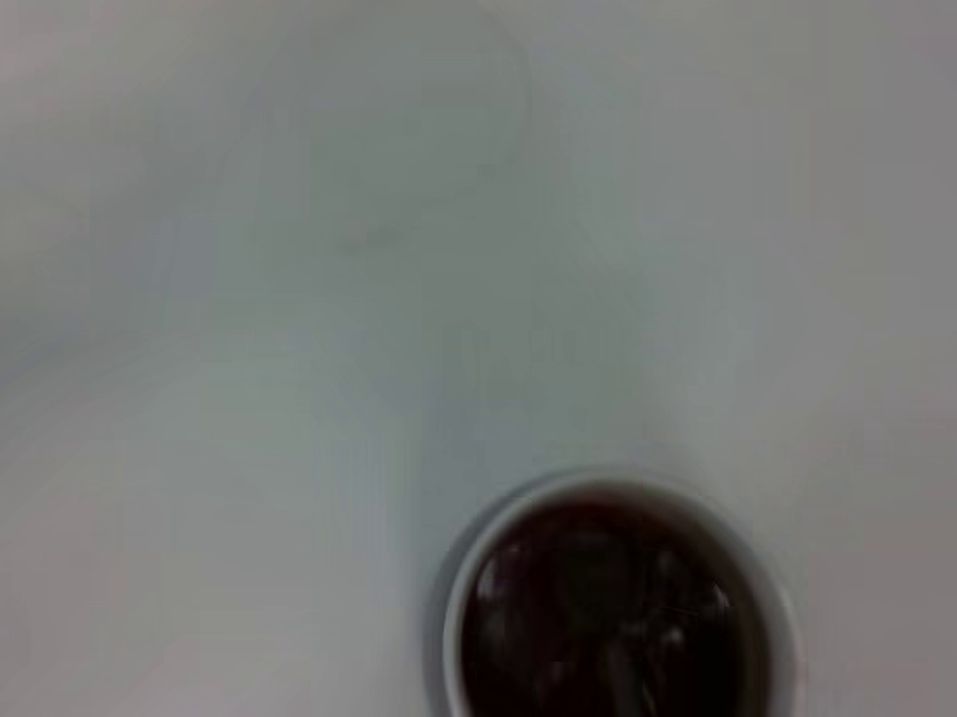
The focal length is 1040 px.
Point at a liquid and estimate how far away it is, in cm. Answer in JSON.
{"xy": [612, 612], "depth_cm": 30.5}
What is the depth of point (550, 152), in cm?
35.7
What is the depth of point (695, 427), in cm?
32.6
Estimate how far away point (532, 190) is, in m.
0.353
